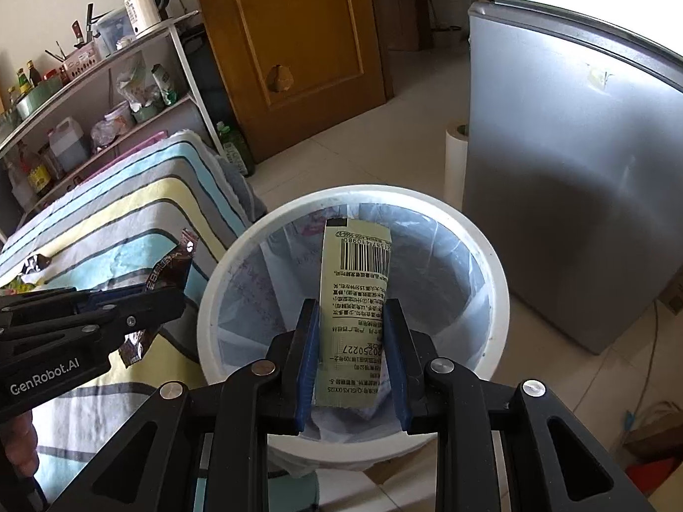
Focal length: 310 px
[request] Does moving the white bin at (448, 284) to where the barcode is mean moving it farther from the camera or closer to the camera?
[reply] Closer.
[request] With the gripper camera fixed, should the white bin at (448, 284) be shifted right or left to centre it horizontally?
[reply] Left.
